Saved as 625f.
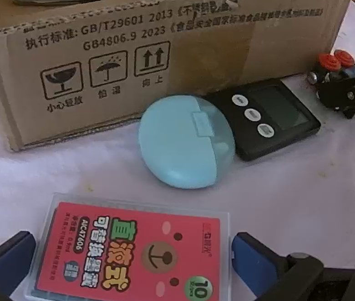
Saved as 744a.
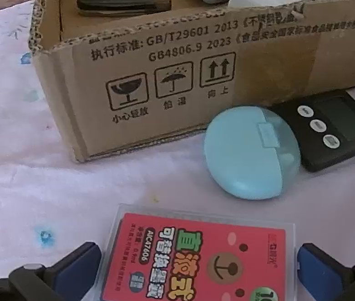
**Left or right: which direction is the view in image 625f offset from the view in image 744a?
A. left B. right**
B.

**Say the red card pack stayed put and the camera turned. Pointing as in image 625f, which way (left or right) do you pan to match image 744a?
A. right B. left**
B.

